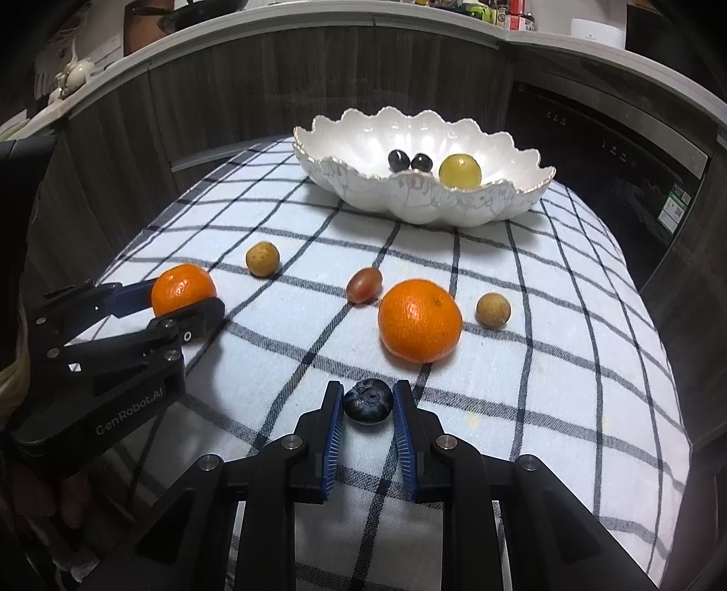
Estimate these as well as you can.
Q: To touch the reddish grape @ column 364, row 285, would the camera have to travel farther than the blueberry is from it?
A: Yes
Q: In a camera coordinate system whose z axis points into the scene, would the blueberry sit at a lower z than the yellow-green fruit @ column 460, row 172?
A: Yes
